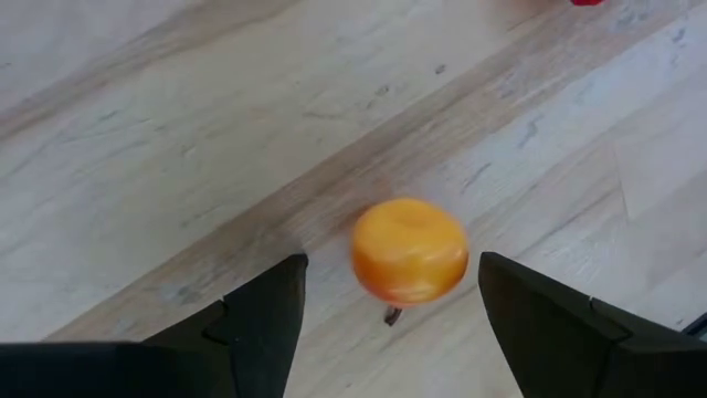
Please report the distance between the fingertips and the small orange-yellow fruit. Use cm. roughly 1.8 cm
